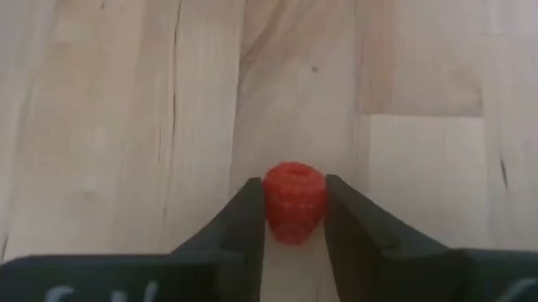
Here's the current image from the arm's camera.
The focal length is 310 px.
How far are the tips of the gripper jaws from the small red berry at (295, 198)? Give it in inches. 0.6 inches
